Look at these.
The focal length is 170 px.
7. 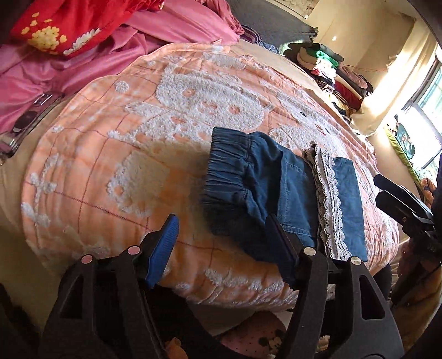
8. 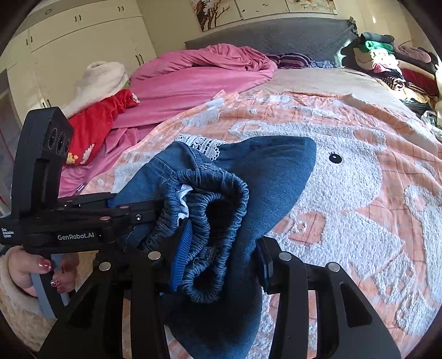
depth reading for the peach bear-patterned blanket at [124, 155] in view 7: 0.17 m
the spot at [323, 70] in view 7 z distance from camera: 1.31 m
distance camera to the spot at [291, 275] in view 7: 0.06 m
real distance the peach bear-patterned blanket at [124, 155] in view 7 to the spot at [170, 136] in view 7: 0.06 m
